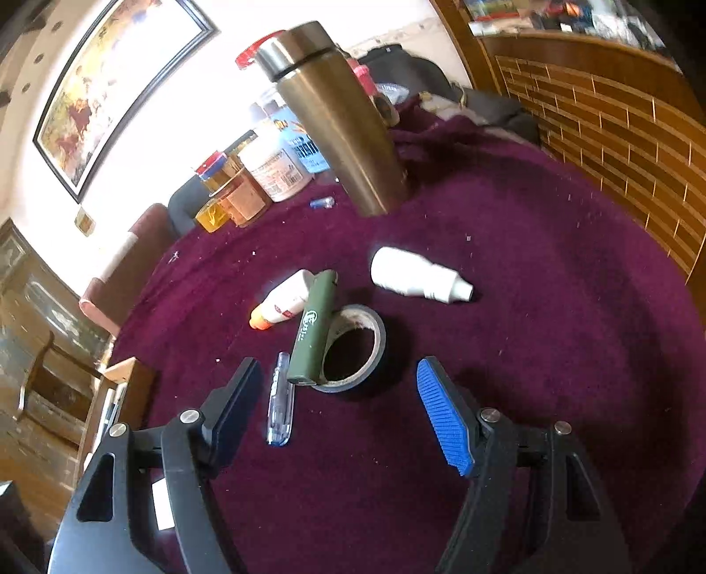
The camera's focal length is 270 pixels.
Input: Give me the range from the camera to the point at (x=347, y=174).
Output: 23.5 cm
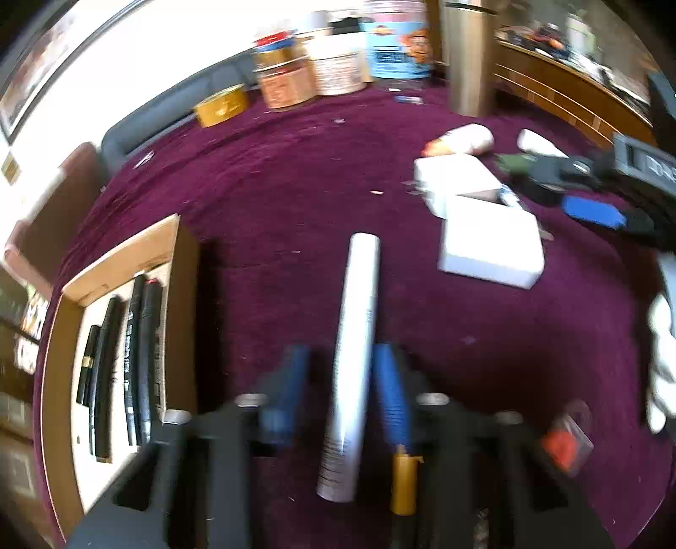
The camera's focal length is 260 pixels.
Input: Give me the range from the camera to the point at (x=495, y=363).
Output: 11.1 cm
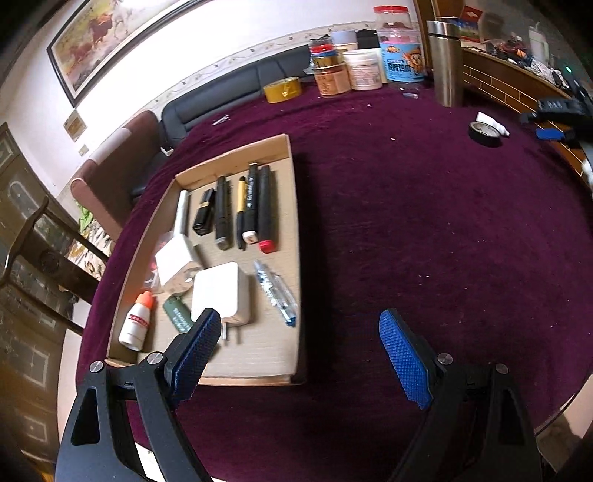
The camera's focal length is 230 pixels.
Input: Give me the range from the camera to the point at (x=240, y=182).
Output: 28.6 cm
